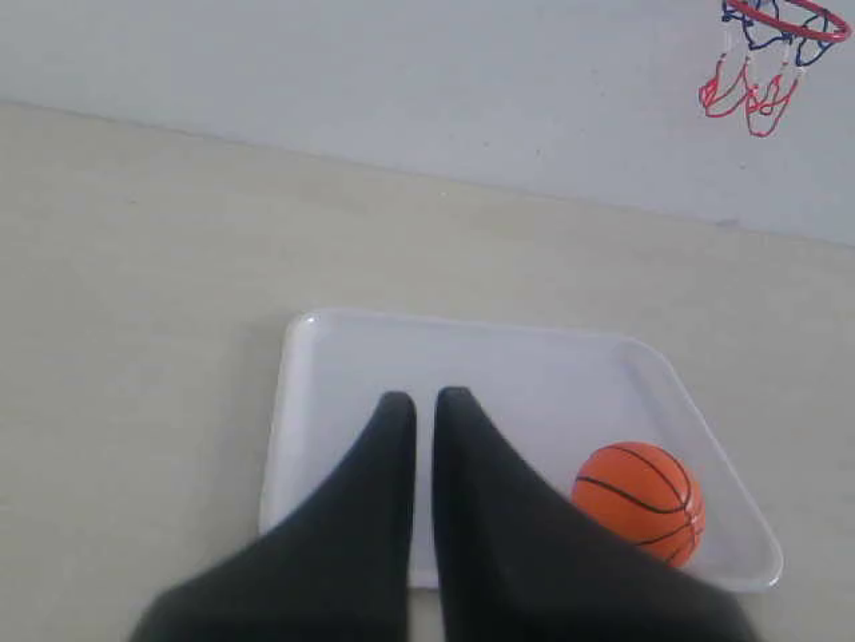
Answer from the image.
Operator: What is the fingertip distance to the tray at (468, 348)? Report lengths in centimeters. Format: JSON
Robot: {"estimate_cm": 32.3}
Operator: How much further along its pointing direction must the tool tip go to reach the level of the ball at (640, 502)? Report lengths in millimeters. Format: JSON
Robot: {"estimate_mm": 137}
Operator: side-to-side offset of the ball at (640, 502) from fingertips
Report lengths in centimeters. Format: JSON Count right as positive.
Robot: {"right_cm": 9.2}
